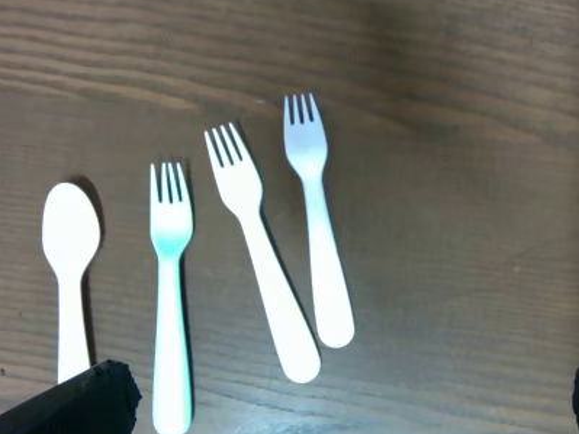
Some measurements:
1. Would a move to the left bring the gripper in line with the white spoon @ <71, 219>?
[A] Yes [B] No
[A]
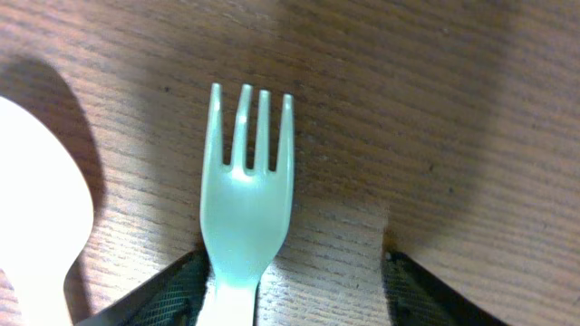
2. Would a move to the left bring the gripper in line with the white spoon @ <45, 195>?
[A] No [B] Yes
[B]
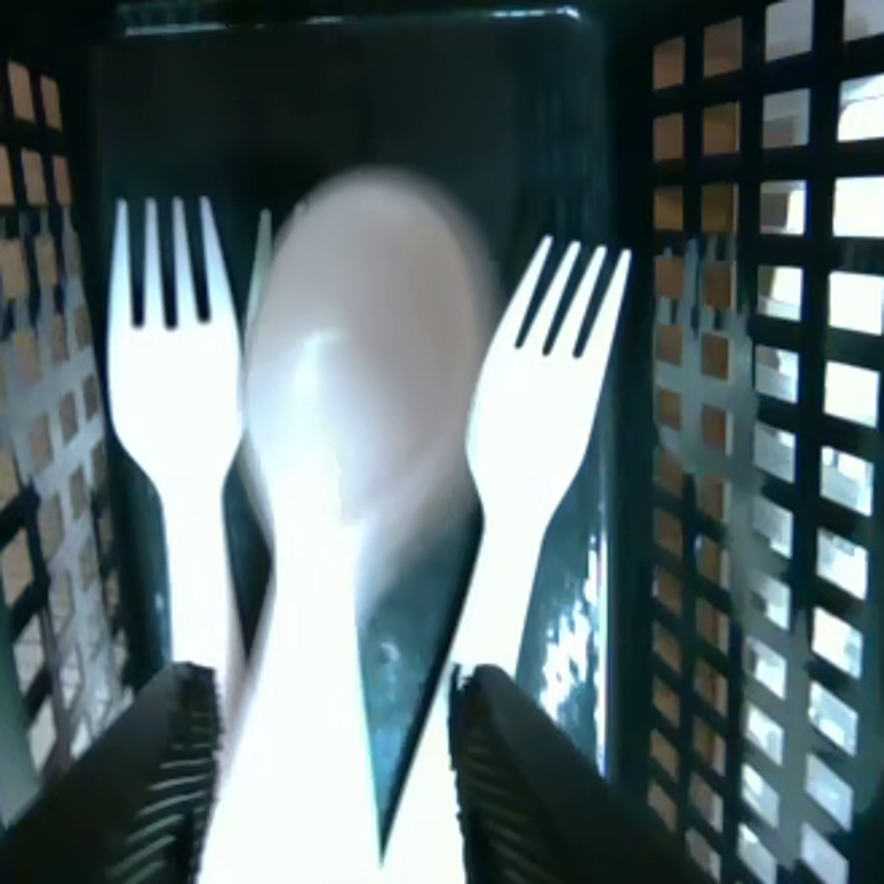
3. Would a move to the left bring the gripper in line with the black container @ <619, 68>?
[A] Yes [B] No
[B]
